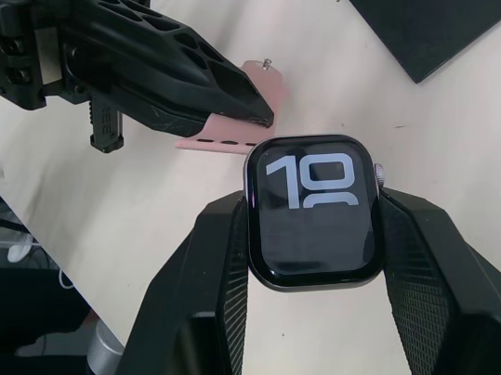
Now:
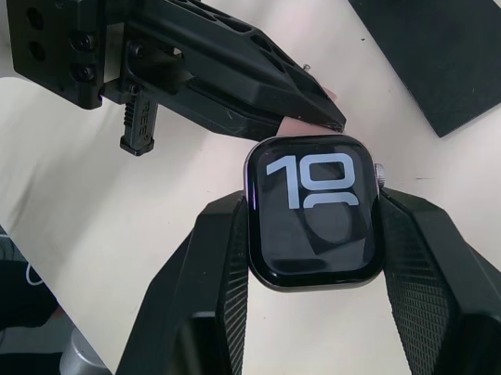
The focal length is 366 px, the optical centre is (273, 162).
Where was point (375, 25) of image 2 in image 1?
out of view
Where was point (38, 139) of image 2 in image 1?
[48, 138]
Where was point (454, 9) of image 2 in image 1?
out of view
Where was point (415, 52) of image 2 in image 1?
[386, 5]
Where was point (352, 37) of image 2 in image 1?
[327, 1]
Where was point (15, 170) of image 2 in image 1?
[29, 169]
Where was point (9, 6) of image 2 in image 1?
out of view
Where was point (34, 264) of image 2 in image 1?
[51, 253]
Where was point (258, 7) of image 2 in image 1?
out of view
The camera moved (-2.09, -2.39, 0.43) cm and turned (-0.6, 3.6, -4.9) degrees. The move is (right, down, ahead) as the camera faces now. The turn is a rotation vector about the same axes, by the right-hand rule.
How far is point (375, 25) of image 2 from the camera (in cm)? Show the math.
Match in image 1: out of view, so can't triangulate
Depth ≈ 21.5 cm
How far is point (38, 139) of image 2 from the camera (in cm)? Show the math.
Match in image 1: (48, 138)
Lens distortion: small
Corrected for the turn = (48, 138) rotated by (0.6, -3.6, 4.9) degrees = (18, 112)
Shift in y = 112 − 139 = -27 px
Pixels from centre = 112 − 162 = -50 px
Depth = (focal length × move down − pixels from centre × move ahead) ÷ shift = (366 × (-2.39) − (-50) × 0.43) ÷ (-27) = (-874.74 − (-21.5)) ÷ (-27) = -853.24 ÷ (-27) = 31.6 cm
